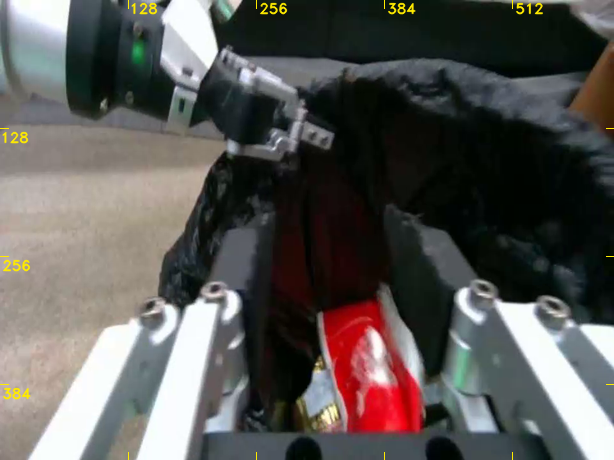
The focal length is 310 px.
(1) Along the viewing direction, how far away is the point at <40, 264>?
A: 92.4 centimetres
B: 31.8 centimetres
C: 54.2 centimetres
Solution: C
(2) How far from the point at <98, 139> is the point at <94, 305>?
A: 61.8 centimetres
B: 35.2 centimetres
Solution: B
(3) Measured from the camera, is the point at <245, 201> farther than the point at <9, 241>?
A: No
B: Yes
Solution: A
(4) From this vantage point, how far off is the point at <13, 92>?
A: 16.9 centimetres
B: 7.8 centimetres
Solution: A
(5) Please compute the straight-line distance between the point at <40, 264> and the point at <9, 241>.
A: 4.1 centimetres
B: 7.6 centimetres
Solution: B
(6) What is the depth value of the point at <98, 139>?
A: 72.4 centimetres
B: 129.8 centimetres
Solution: A
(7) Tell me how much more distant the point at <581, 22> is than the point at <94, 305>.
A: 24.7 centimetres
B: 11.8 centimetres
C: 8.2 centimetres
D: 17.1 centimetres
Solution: A
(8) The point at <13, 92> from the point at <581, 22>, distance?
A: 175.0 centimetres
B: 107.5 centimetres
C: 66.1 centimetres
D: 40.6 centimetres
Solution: B
